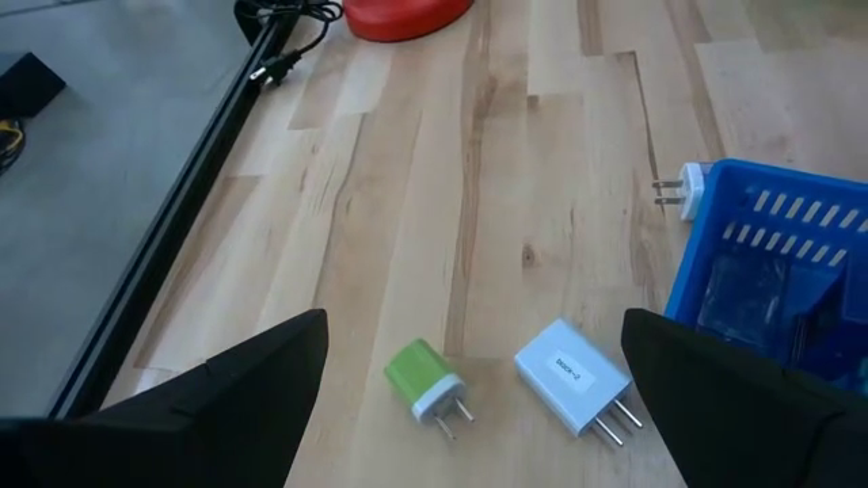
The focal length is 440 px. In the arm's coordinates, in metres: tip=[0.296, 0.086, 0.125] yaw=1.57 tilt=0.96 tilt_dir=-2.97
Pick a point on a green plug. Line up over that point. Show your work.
Green plug: pixel (423, 380)
Where the gripper would land: (523, 434)
Error right in the image ≈ -0.045 m
Error up in the image ≈ 0.023 m
Image right, in the arm's axes = (cos(yaw), sin(yaw)) = (cos(1.57), sin(1.57)) = (0.001, 1.000)
Image up, in the arm's axes = (-sin(yaw), cos(yaw)) = (-1.000, 0.001)
Move = error right × image right + error up × image up = -0.045 × (0.001, 1.000) + 0.023 × (-1.000, 0.001) = (-0.023, -0.045) m
New position = tip + move = (0.296, 0.086) + (-0.023, -0.045) = (0.273, 0.041) m
Length of the move = √((-0.023)² + (-0.045)²) = 0.051 m
Lined up already (within 0.02 m)? 0.051 ≥ 0.02, so no
